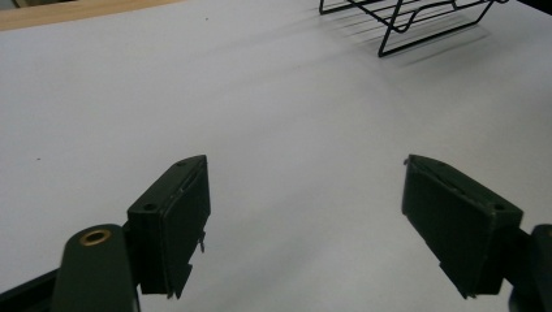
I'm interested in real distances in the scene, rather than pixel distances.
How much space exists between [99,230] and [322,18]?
1.170 feet

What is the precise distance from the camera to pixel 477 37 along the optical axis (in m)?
0.36

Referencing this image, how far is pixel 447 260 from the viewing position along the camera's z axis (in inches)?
3.07

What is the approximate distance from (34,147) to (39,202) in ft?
0.16

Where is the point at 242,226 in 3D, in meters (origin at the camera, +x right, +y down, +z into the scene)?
(-0.020, 0.044, 0.172)

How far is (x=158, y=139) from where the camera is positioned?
208 millimetres

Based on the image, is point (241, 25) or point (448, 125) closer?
point (448, 125)

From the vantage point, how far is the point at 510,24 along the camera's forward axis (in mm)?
394

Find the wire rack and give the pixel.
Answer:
(417, 25)

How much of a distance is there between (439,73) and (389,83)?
0.219 feet

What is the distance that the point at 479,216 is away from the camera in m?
0.07

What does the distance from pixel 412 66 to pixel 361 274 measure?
23.6 centimetres

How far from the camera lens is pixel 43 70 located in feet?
0.80

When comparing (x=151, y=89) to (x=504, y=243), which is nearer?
(x=504, y=243)

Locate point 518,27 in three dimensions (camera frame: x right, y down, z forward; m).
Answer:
(0.337, -0.177, 0.387)

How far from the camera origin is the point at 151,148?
0.663 ft

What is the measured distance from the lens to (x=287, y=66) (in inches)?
11.03

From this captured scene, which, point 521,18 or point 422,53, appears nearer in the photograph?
point 422,53
